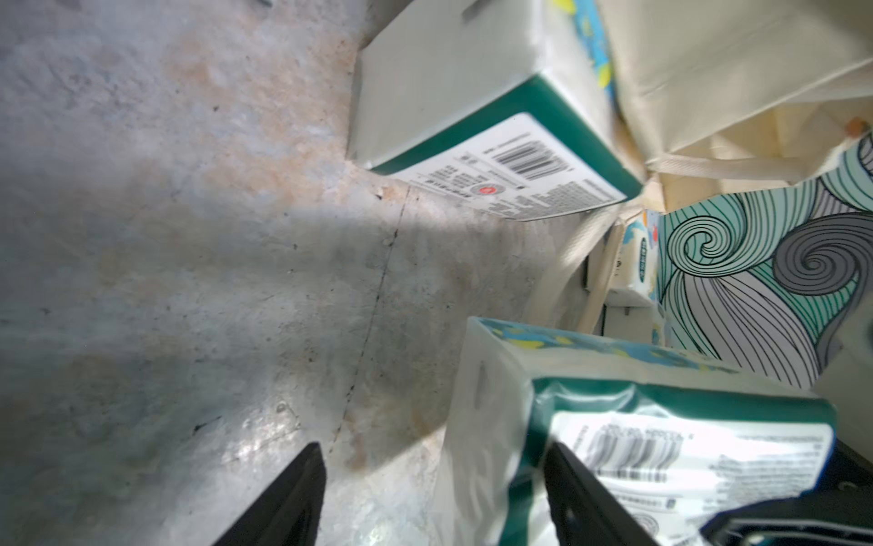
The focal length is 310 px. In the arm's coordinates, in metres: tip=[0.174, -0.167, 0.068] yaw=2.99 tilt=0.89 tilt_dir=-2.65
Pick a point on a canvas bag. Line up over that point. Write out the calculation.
Canvas bag: at (744, 80)
Spot straight below the gripper: (337, 400)
Offset right in the picture ≈ 0.091 m
Offset up in the picture ≈ 0.118 m
Picture right, in the arm's axes = (cos(yaw), sin(yaw)) = (cos(2.99), sin(2.99)) = (-0.989, 0.151)
Picture up, in the arm's axes = (-sin(yaw), cos(yaw)) = (-0.151, -0.989)
Move = offset right × picture right + offset up × picture up = 0.091 × (-0.989, 0.151) + 0.118 × (-0.151, -0.989) = (-0.108, -0.103) m
Target = tip + move = (0.174, -0.167) + (-0.108, -0.103) = (0.066, -0.270) m
Length of the move = √((-0.108)² + (-0.103)²) = 0.149 m
Already lined up (within 0.02 m)? 0.149 ≥ 0.02, so no
